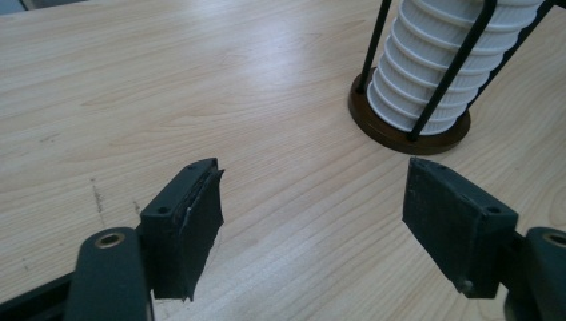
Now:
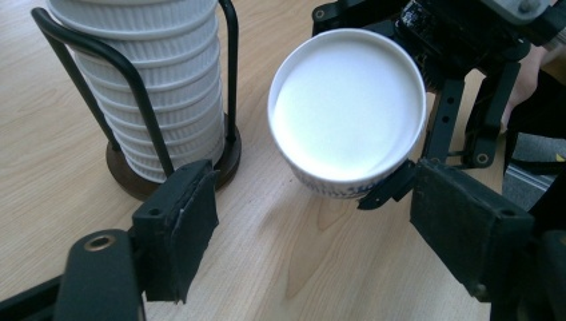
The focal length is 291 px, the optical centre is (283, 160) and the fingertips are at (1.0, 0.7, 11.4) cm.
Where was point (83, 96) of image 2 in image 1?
[374, 30]
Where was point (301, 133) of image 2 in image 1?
out of view
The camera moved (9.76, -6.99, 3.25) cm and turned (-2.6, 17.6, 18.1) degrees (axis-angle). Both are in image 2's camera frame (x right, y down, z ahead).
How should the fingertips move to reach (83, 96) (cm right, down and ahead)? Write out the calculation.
Match in image 1: (374, 30)
Lens distortion: small
With the camera's turn undone = (374, 30) rotated by (2.6, -17.6, -18.1) degrees = (238, 10)
Disparity in x = 238 - 83 = 155 px
Pixels from centre = 238 - 283 = -45 px
Depth = (focal length * move right - pixels from centre * move ahead) / disparity = (291 * 9.76 - (-45) * 3.25) / 155 = (2840.16 - (-146.25)) / 155 = 2986.41 / 155 = 19.3 cm
Right of the camera = (x - centre x) * depth / focal length = (83 - 283) * 19.3 / 291 = -13.3 cm
Down from the camera = (y - centre y) * depth / focal length = (96 - 160) * 19.3 / 291 = -4.2 cm
From the fingertips = (right, down, depth) - fingertips = (-13.3, -4.2, 19.3) - (1.0, 0.7, 11.4) = (-14.3, -4.9, 7.9) cm
Between the fingers? no
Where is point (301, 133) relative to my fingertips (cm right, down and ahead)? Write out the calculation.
Match in image 1: out of view, so can't triangulate
Depth ≈ 11.9 cm
Right of the camera = (x - centre x) * depth / focal length = (301 - 283) * 11.9 / 291 = 0.7 cm
Down from the camera = (y - centre y) * depth / focal length = (133 - 160) * 11.9 / 291 = -1.1 cm
From the fingertips = (right, down, depth) - fingertips = (0.7, -1.1, 11.9) - (1.0, 0.7, 11.4) = (-0.3, -1.8, 0.5) cm
Between the fingers? maybe
